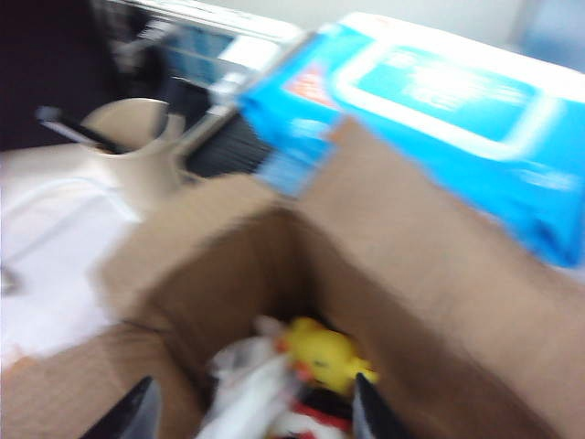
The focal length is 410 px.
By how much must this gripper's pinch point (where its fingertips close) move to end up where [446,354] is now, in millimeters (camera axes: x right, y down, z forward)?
(68, 17, 71)

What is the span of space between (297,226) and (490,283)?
0.327 ft

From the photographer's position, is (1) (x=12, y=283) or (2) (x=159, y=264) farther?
(1) (x=12, y=283)

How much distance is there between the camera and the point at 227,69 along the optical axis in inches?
16.80

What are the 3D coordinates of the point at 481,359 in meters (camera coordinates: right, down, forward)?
(0.068, 0.053, 0.155)

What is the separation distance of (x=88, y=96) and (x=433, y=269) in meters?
0.337

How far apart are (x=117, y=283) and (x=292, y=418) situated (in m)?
0.117

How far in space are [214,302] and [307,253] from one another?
2.38 inches

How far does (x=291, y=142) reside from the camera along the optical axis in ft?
0.832

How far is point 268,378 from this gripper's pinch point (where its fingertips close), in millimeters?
154

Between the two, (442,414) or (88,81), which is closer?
(442,414)

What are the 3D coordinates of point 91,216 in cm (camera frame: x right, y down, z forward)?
(-20.2, -0.2, 40.9)

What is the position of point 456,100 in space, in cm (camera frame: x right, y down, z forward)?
(8.6, -6.4, 22.7)

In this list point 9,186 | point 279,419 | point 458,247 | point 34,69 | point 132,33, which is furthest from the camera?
point 132,33

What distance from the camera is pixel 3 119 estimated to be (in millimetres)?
375

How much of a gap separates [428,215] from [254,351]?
14.3 centimetres

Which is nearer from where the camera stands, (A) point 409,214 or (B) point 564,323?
(B) point 564,323

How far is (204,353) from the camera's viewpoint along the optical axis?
0.252 m

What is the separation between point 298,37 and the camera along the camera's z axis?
0.429 m

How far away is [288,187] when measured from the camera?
9.17 inches

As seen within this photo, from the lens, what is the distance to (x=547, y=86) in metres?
0.231

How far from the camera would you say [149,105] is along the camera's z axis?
14.39 inches

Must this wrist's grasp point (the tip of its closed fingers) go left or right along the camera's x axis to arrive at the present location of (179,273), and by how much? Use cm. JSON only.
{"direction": "left", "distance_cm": 5.0}

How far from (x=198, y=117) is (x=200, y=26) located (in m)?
0.160

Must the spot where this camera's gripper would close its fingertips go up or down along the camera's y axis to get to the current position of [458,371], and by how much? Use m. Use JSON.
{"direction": "down", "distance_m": 0.024}

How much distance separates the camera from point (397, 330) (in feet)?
0.635

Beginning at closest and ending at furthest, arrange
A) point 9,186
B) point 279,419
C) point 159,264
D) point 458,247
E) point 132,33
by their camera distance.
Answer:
1. point 458,247
2. point 159,264
3. point 279,419
4. point 9,186
5. point 132,33
